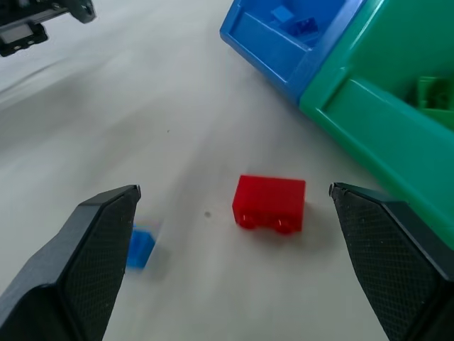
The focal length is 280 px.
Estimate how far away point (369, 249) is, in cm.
7.7
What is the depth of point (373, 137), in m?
0.106
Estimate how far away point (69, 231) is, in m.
0.065
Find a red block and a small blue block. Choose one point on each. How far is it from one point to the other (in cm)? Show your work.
Red block: pixel (270, 202), depth ≈ 12.0 cm
Small blue block: pixel (140, 243), depth ≈ 13.1 cm
Difference across the image ≈ 6.3 cm
Depth difference = 13.1 − 12.0 = 1.1 cm
Distance = √(difference across the image² + depth difference²) = √(6.3² + 1.1²) = 6.4 cm
